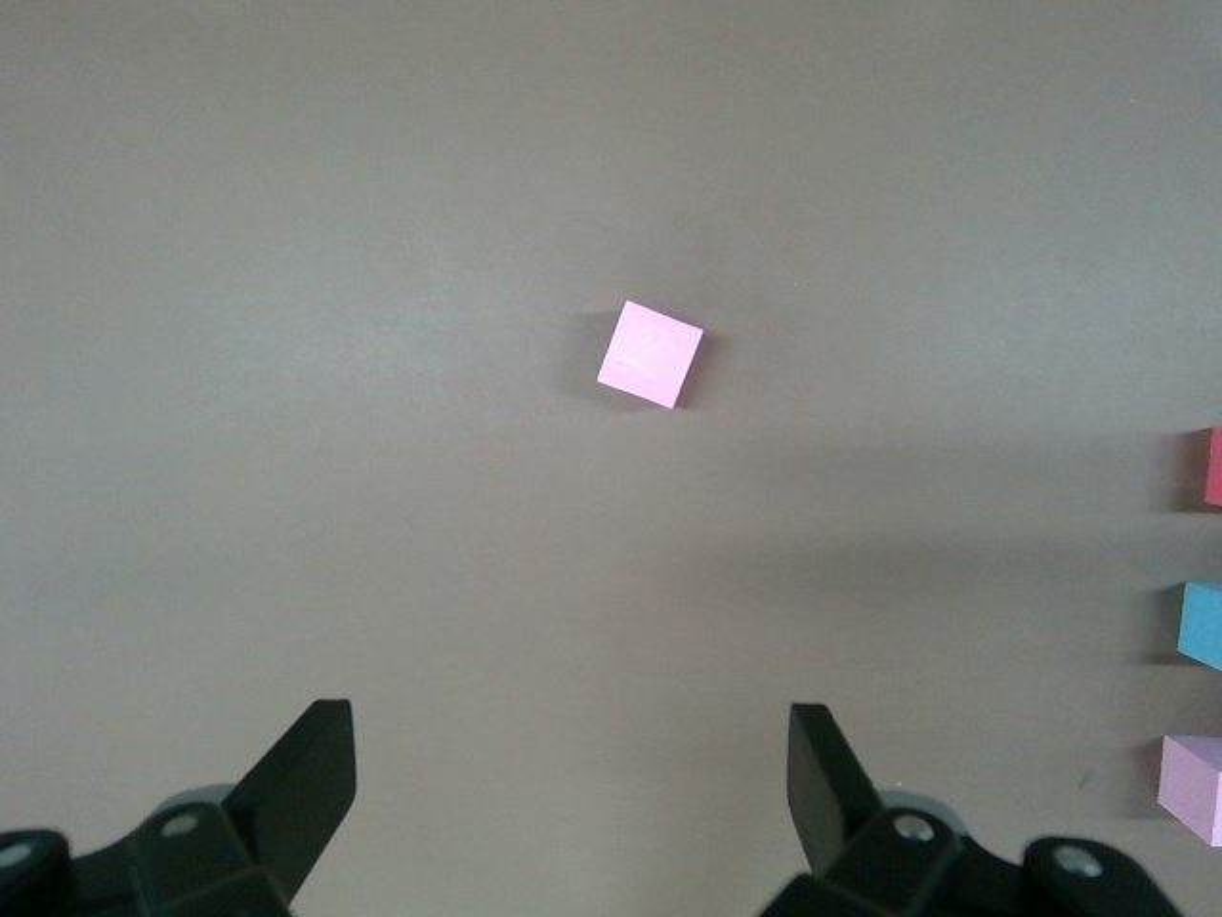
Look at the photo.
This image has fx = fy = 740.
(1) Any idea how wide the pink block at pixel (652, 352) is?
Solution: 6.0 cm
